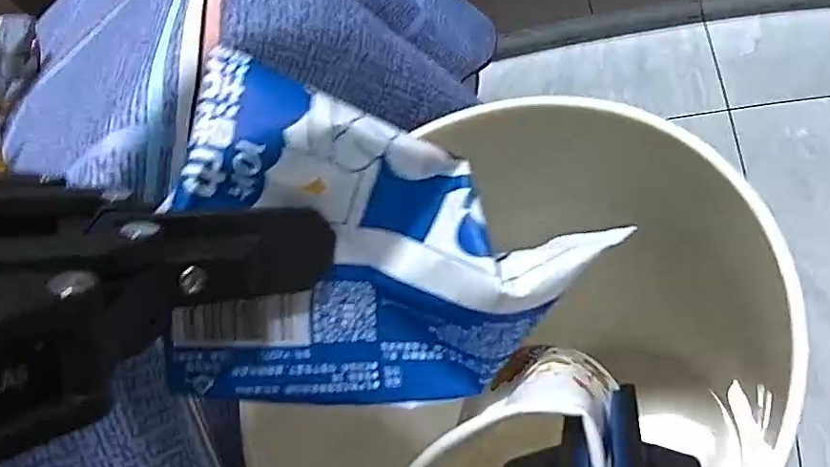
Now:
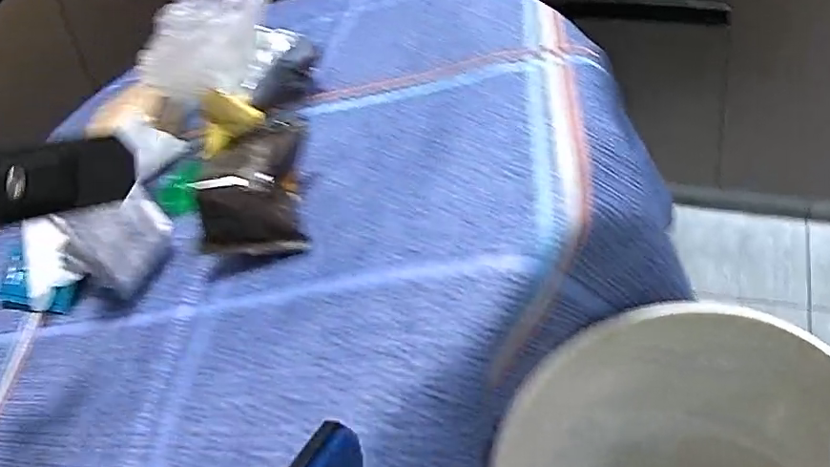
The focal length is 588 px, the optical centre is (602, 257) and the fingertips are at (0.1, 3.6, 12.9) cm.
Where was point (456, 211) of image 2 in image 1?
[85, 114]
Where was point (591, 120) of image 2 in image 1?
out of view
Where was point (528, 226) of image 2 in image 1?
[137, 91]
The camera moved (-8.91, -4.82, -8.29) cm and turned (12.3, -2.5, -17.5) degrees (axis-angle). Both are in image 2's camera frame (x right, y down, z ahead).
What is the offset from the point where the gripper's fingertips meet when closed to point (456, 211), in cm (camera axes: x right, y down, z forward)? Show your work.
In image 1: (85, 114)
Lens distortion: too large to triangulate
Depth by eye ≈ 23.9 cm
Right of the camera ≈ -6.1 cm
Down from the camera ≈ -1.9 cm
Offset = (right, down, depth) − fingertips = (-6.1, -1.9, 23.9) − (0.1, 3.6, 12.9) = (-6.2, -5.5, 11.0) cm
Would the fingertips close on that exact spot? no
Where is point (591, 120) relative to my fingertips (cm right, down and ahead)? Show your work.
In image 1: out of view, so can't triangulate
Depth by eye ≈ 28.5 cm
Right of the camera = (x − centre x) × depth / focal length = (591 − 602) × 28.5 / 588 = -0.5 cm
Down from the camera = (y − centre y) × depth / focal length = (120 − 257) × 28.5 / 588 = -6.6 cm
Offset = (right, down, depth) − fingertips = (-0.5, -6.6, 28.5) − (0.1, 3.6, 12.9) = (-0.6, -10.2, 15.6) cm
Would the fingertips close on that exact spot? no
